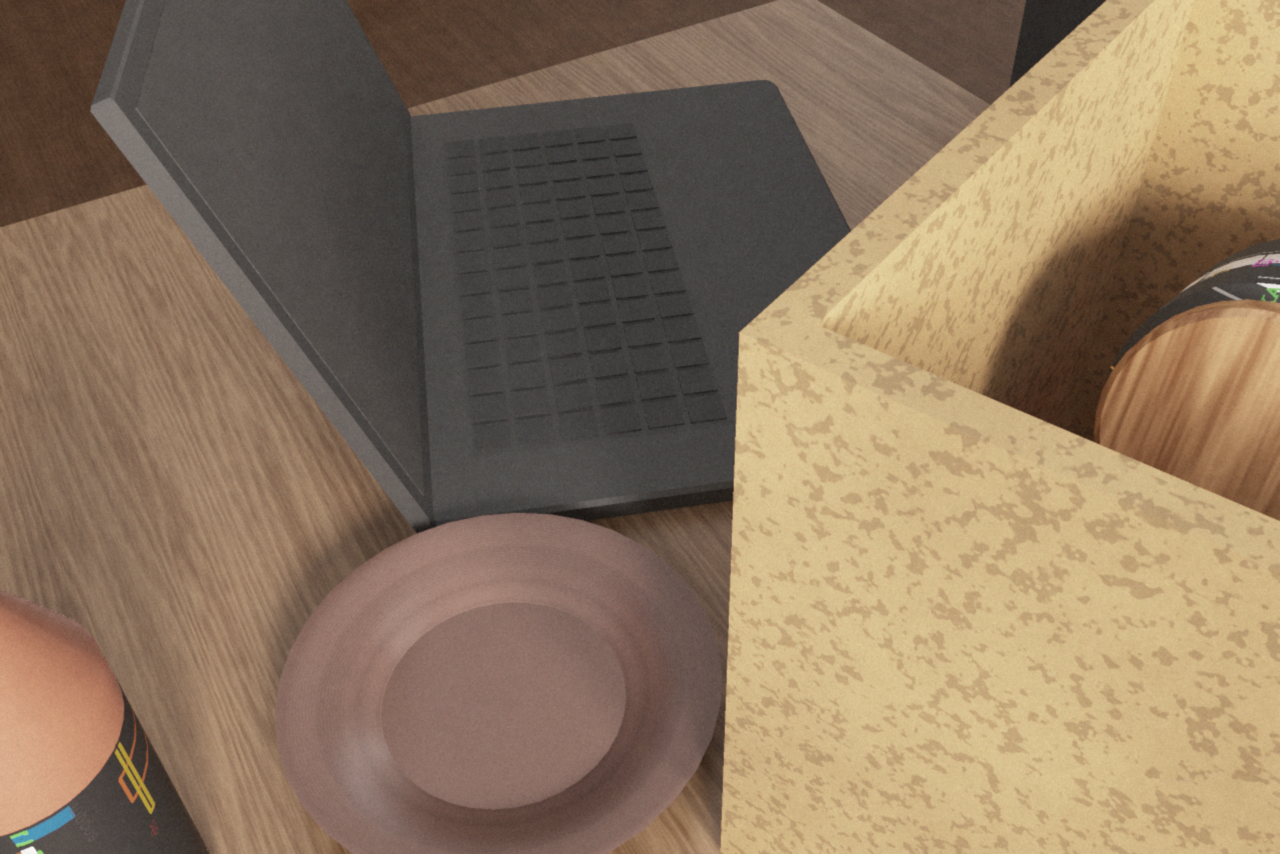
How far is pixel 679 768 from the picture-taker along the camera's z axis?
1.353 ft

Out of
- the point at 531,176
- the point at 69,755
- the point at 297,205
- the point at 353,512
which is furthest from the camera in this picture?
the point at 531,176

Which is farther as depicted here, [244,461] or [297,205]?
[244,461]

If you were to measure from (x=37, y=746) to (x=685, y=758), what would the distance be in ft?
0.662

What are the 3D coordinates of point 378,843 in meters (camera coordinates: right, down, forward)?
(-0.084, 0.134, 0.396)

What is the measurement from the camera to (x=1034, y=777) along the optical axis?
0.281 m

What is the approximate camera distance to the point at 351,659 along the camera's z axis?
45.6 cm

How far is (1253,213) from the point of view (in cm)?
43.3

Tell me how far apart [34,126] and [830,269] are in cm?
259.2

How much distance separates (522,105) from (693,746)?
46.3 centimetres

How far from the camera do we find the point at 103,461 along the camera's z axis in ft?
1.813

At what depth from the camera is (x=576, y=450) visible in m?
0.532

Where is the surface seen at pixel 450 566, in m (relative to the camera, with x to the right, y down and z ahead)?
(-0.075, 0.055, 0.486)

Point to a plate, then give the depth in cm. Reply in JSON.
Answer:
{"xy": [499, 692], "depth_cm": 45.2}

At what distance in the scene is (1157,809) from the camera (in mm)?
261

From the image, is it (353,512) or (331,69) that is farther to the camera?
(331,69)

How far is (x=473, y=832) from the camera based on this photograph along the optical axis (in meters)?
0.405

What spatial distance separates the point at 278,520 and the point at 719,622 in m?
0.193
